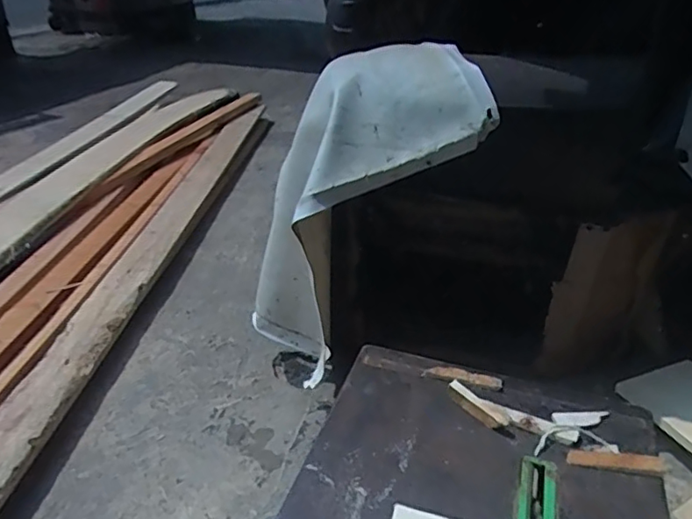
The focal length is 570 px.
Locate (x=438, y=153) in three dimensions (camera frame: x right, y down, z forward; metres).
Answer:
(0.117, -0.133, 0.716)

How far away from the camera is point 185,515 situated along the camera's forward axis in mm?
763

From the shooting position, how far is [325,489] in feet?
1.726

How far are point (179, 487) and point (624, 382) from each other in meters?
0.698

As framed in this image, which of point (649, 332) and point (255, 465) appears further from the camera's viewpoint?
point (649, 332)

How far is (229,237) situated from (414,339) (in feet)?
2.004

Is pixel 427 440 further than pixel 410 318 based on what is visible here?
No

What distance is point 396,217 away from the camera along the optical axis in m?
0.899

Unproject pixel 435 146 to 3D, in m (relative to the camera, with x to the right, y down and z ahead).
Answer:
(0.112, -0.141, 0.713)

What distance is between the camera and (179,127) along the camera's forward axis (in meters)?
1.774

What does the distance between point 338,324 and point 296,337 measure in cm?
8.2

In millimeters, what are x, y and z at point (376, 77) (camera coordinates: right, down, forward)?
(39, -234, 730)

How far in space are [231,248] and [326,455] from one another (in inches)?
34.23

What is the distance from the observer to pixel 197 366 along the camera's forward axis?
1.013m

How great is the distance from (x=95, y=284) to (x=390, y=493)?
82.0 cm

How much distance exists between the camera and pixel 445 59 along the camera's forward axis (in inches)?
28.48

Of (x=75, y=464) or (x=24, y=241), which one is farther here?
(x=24, y=241)

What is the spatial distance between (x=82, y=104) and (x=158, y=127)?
0.543m

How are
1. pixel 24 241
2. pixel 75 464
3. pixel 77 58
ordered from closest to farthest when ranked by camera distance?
1. pixel 75 464
2. pixel 24 241
3. pixel 77 58

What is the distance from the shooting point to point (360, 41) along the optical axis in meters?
0.809

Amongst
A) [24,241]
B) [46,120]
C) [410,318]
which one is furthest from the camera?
[46,120]

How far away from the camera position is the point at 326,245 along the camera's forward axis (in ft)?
2.658

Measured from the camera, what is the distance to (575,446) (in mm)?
569
